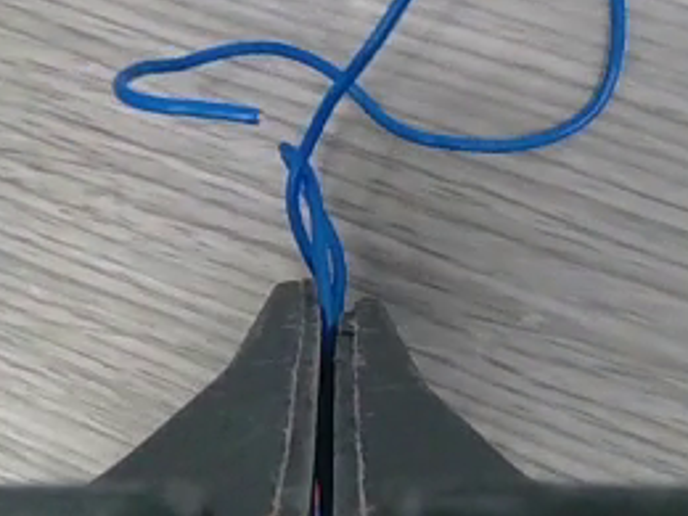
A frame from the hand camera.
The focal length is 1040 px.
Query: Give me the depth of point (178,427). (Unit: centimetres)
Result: 9.6
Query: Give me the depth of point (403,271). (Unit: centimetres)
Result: 15.6
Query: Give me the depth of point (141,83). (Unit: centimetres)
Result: 16.3
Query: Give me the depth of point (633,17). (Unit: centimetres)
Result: 14.8
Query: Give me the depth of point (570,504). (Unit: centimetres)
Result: 3.5
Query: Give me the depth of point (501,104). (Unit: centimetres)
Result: 15.3
